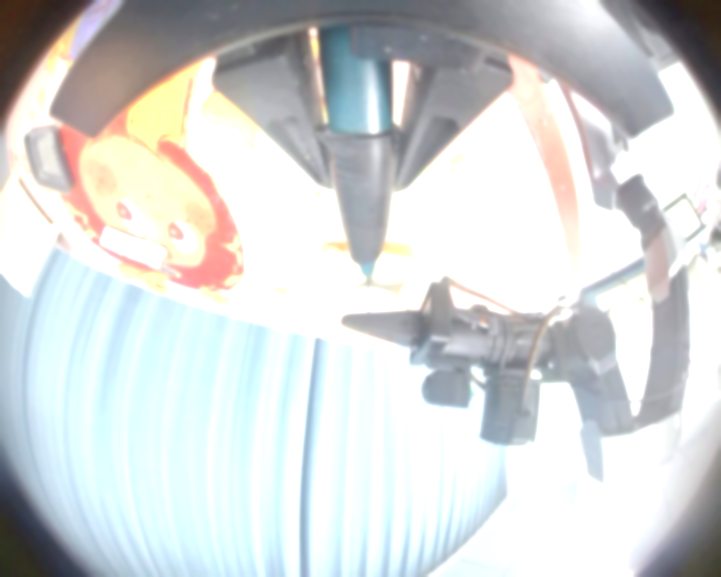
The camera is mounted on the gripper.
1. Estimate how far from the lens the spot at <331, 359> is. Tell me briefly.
The spot at <331, 359> lies at roughly 40.4in from the camera.
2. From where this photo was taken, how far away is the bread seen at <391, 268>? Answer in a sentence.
From where the picture was taken, the bread seen at <391, 268> is about 8.3in away.
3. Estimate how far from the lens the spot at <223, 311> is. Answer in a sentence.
Along the camera's viewing axis, the spot at <223, 311> is 16.0in out.
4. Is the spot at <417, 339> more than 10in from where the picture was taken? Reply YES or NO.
NO
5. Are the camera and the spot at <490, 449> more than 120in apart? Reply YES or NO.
NO
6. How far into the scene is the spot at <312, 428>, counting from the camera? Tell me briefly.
The depth at the spot at <312, 428> is 32.6in.
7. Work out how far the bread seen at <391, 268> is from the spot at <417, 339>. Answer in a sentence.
Between the bread seen at <391, 268> and the spot at <417, 339>, the distance is 3.2in.
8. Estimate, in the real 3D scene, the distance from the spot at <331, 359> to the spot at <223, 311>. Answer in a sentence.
The actual distance between the spot at <331, 359> and the spot at <223, 311> is close to 28.4in.
